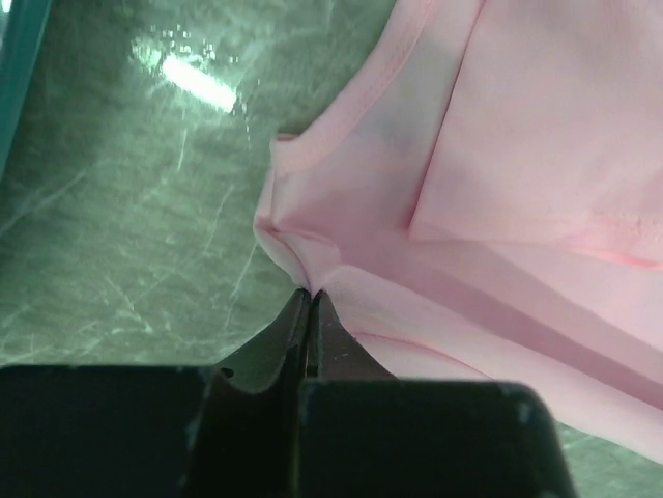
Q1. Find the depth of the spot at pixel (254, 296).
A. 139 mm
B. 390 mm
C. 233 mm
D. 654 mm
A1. C

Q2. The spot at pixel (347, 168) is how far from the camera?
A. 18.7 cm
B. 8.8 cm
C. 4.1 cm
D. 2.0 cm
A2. A

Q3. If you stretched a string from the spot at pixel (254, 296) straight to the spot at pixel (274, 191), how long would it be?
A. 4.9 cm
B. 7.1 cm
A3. B

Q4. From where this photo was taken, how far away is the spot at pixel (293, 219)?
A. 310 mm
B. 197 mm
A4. B

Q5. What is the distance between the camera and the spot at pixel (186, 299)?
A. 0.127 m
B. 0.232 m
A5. B

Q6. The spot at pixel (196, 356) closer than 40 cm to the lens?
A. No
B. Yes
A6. B

